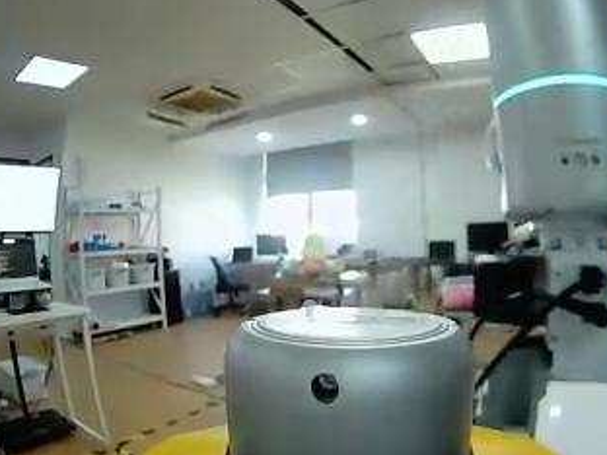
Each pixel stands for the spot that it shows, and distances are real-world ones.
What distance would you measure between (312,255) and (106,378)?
78.82 inches

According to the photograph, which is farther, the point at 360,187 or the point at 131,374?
the point at 360,187

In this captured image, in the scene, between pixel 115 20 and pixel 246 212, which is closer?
pixel 115 20

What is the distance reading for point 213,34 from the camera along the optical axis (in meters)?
2.91

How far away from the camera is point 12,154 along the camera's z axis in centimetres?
462.5

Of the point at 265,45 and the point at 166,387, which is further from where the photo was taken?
the point at 265,45

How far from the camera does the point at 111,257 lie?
4.63m

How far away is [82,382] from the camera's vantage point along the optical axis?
2.77 meters

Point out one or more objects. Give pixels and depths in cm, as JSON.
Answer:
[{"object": "probe", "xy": [349, 434], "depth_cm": 6.5}]

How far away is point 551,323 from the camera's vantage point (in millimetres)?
186

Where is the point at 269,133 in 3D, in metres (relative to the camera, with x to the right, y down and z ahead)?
(-0.465, -1.247, 5.361)

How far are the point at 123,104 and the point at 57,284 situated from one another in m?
2.22

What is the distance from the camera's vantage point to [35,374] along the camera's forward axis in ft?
7.22

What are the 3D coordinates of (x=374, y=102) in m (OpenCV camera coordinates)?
(0.739, -1.364, 4.270)

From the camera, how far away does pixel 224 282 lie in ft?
18.98

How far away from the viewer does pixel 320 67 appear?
366.8 centimetres

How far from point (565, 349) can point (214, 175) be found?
6.20 meters

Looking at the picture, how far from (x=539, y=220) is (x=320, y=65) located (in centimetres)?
370.8
